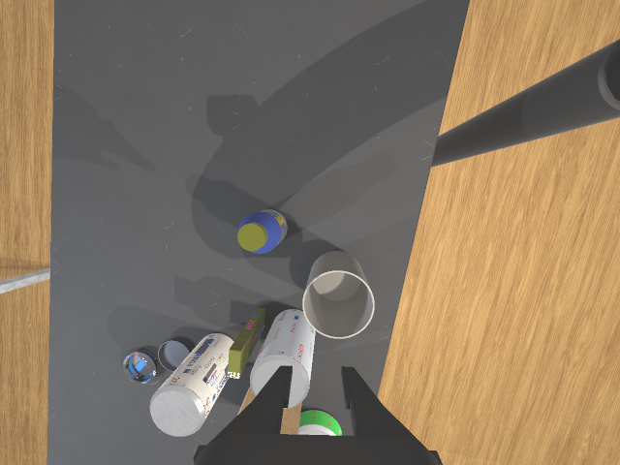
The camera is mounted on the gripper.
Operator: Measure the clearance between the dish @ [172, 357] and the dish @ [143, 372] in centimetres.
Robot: 0.6 cm.
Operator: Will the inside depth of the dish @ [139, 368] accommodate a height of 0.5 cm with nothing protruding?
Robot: Yes.
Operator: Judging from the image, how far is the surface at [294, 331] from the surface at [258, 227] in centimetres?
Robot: 14.5 cm.
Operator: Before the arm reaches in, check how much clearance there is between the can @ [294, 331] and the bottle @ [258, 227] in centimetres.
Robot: 10.2 cm.
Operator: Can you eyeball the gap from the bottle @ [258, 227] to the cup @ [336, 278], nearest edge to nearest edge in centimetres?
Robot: 5.6 cm.
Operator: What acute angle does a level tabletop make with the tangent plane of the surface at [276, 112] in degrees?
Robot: 0 deg.
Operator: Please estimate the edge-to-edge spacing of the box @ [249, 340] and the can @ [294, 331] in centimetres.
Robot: 1.4 cm.
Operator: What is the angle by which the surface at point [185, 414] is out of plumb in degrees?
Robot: 90 deg.
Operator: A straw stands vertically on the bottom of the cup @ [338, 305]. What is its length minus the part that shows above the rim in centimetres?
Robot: 10.0 cm.
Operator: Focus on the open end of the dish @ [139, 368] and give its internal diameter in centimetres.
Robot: 4.8 cm.
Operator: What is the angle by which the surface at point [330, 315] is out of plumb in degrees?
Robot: 0 deg.
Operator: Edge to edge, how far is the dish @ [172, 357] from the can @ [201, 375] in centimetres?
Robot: 1.1 cm.
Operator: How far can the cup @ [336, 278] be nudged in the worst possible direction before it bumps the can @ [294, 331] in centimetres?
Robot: 3.3 cm.
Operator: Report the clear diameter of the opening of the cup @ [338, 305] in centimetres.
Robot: 7.4 cm.
